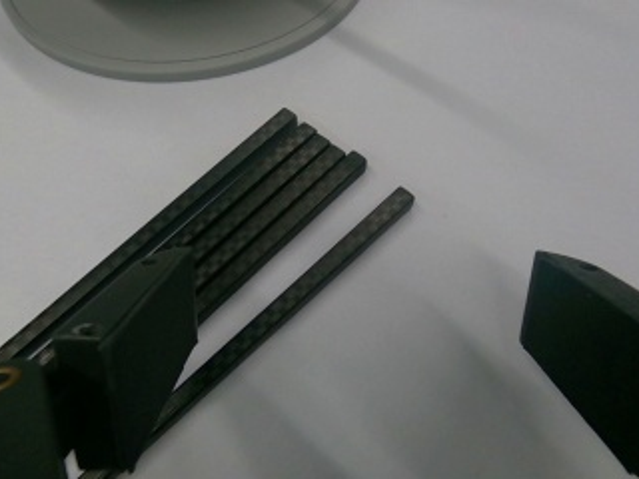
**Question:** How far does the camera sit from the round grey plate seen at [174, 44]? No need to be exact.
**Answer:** roughly 16cm

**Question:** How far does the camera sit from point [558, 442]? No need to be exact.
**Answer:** roughly 10cm

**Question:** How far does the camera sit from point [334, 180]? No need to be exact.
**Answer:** roughly 13cm

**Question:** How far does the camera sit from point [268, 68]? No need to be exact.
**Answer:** roughly 16cm

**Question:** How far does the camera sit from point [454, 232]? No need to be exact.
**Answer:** roughly 13cm

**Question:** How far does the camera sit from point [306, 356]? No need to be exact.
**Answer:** roughly 11cm

